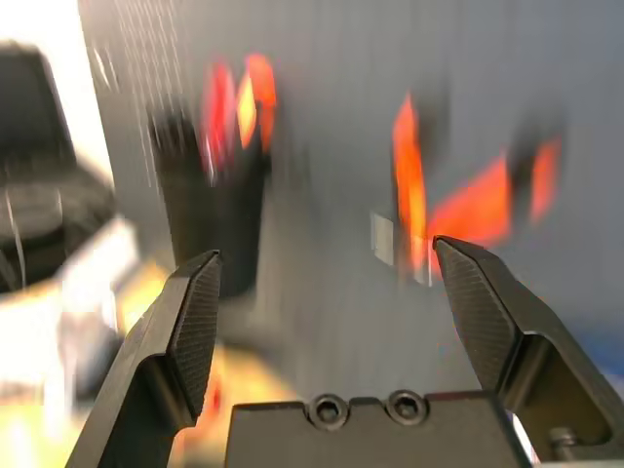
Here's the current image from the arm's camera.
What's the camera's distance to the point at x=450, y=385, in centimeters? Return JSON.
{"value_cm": 28}
